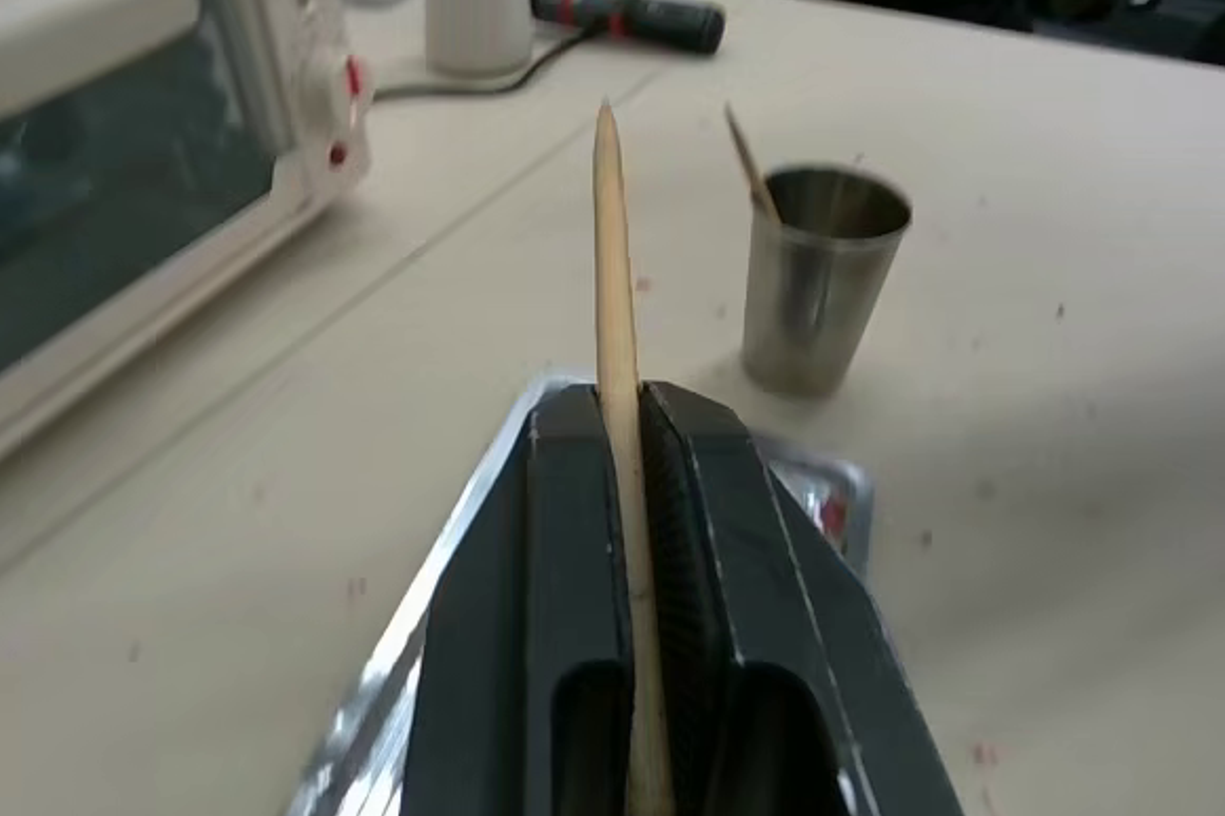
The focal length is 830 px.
Operator: Give me a length estimate for the cup at pixel (x=821, y=262).
(A) 1.9 inches
(B) 3.7 inches
Robot: B
Operator: How far should the jaws open to grab the cup at pixel (x=821, y=262)?
(A) 11.9 inches
(B) 6.6 inches
(C) 2.0 inches
(D) 3.6 inches
Robot: C
